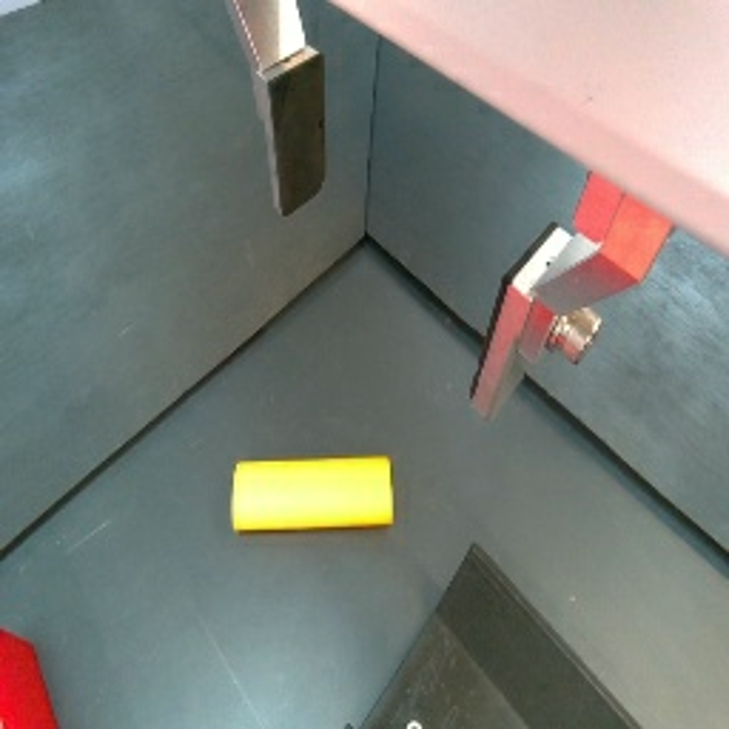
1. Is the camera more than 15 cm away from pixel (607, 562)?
yep
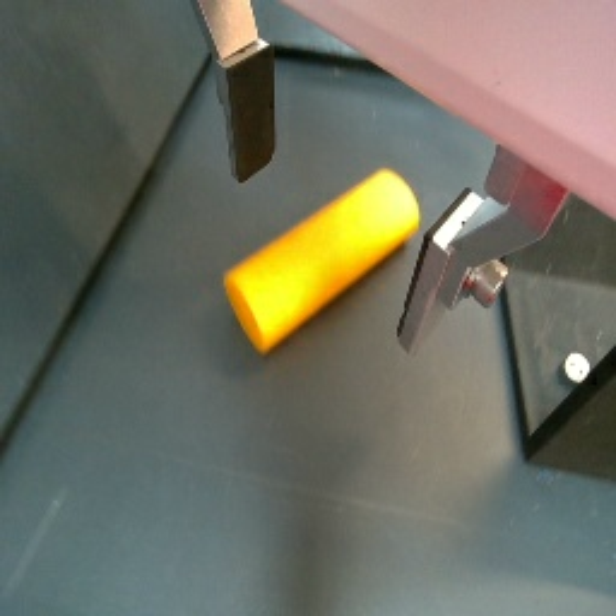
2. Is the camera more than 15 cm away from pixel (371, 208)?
yep
